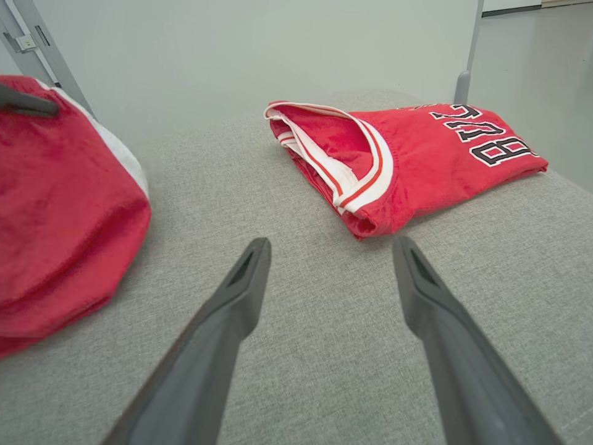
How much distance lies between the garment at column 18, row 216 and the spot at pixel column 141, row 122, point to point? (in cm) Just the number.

59.5

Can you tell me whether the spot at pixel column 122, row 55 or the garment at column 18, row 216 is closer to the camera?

garment at column 18, row 216

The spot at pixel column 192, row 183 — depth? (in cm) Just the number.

30.2

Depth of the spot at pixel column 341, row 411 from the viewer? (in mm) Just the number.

155

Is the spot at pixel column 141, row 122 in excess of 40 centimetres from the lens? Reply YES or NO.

YES.

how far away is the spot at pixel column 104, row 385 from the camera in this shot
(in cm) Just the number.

17.3

